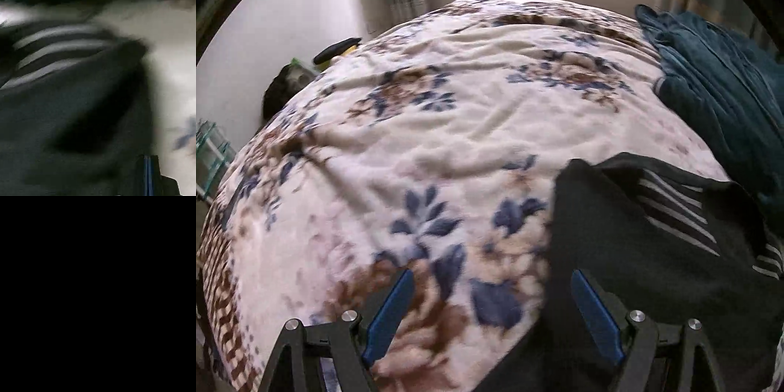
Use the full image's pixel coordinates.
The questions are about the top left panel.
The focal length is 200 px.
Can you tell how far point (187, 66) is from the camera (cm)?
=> Roughly 21.5 centimeters.
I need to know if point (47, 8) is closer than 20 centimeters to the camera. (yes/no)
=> No.
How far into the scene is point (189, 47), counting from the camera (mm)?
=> Roughly 224 millimeters.
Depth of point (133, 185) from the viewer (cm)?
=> Roughly 8.9 centimeters.
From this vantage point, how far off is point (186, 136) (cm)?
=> Roughly 18.6 centimeters.
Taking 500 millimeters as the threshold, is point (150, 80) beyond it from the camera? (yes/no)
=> No.
